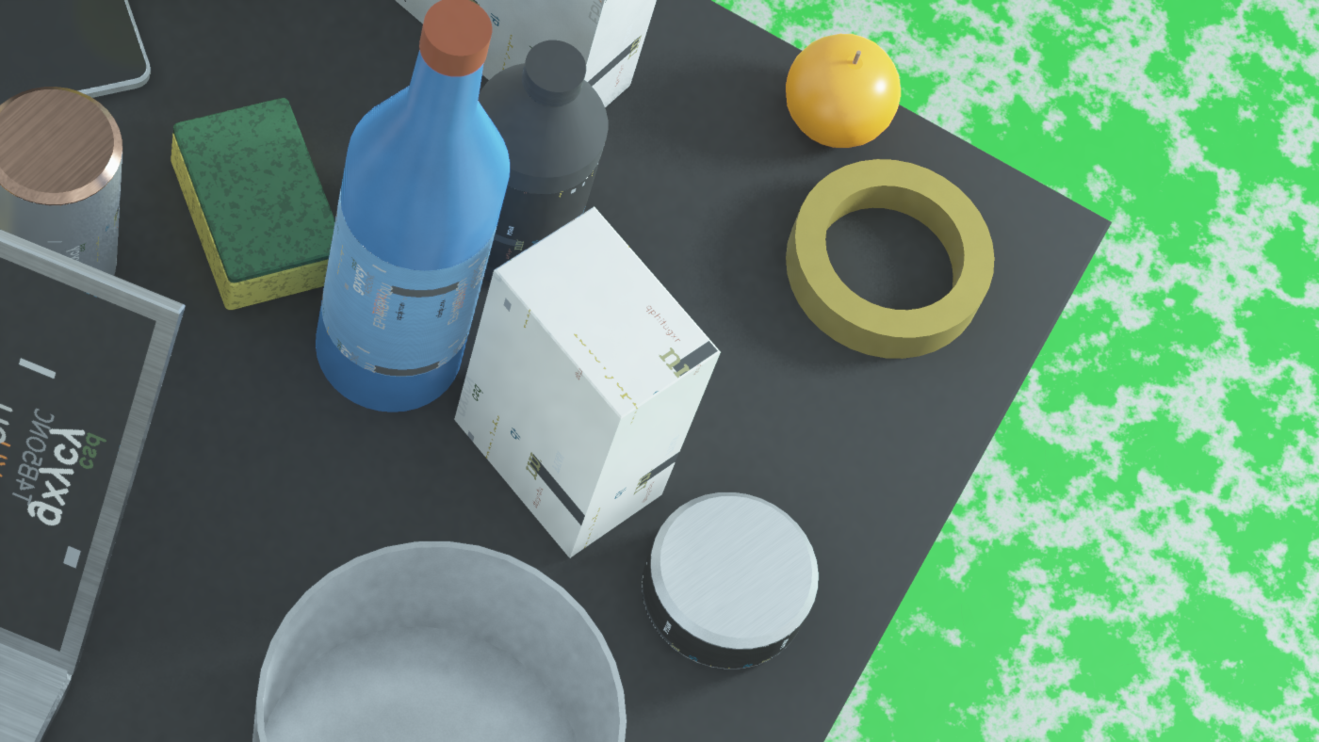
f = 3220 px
Find the depth of the spot at pixel (401,433).
Options: 0.48 m | 0.88 m | 1.64 m
1.64 m
Distance, the bottle at (544,145) to the spot at pixel (802,78)?
Options: 0.06 m | 0.11 m | 0.20 m | 0.39 m
0.20 m
How far is the box at (583,380) from the sponge at (254,201)?
Options: 0.25 m | 0.06 m | 0.12 m
0.25 m
Which has the lower depth value, the spot at pixel (1001,150) or the spot at pixel (352,534)?
Options: the spot at pixel (352,534) | the spot at pixel (1001,150)
the spot at pixel (352,534)
Work out how far the spot at pixel (383,359) is from the camera's viewpoint.
Options: 6.37 m | 1.59 m | 4.01 m | 2.53 m
1.59 m
From the camera, how far is the sponge at (254,201)?
Options: 0.37 m | 3.47 m | 1.64 m | 0.78 m
1.64 m
Work out how far the bottle at (544,145) is from the camera's viewpoint.
Options: 0.77 m | 3.25 m | 0.37 m | 1.58 m
1.58 m
